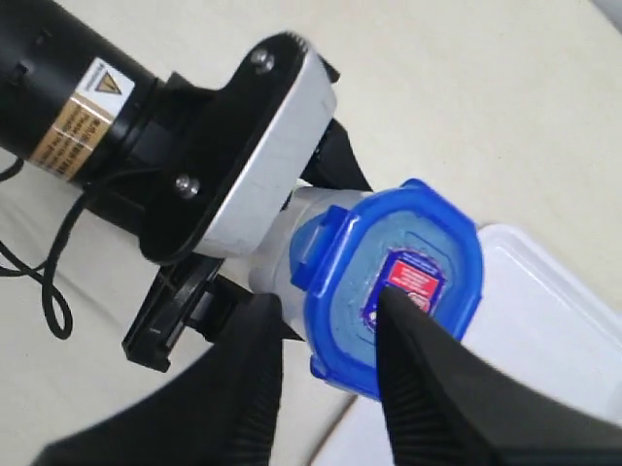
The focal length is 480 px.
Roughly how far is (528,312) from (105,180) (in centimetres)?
35.3

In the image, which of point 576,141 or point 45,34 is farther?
point 576,141

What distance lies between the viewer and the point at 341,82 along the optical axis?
0.383m

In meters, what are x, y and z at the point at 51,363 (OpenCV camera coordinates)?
(-0.171, 0.099, 0.321)

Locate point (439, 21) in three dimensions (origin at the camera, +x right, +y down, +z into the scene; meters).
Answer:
(0.109, -0.163, 0.407)

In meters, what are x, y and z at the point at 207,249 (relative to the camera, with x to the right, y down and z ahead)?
(-0.028, 0.009, 0.130)

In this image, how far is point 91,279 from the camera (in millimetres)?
330

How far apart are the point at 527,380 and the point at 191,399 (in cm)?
38.9

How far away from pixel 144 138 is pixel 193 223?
0.054 meters

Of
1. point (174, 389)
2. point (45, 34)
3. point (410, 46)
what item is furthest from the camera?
point (410, 46)

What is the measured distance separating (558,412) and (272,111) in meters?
0.090

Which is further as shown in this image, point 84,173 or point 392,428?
point 84,173

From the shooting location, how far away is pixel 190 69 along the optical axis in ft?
1.174

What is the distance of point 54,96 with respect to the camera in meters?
0.149

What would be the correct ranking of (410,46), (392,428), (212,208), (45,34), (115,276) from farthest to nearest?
(410,46) → (115,276) → (45,34) → (212,208) → (392,428)

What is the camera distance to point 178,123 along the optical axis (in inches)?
6.58

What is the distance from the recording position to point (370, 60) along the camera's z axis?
1.281ft

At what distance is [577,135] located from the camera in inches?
16.71

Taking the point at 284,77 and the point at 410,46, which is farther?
the point at 410,46

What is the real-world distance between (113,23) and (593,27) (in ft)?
1.350

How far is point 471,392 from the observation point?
0.228 feet

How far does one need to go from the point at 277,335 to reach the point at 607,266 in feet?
1.340

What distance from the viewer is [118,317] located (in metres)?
0.331
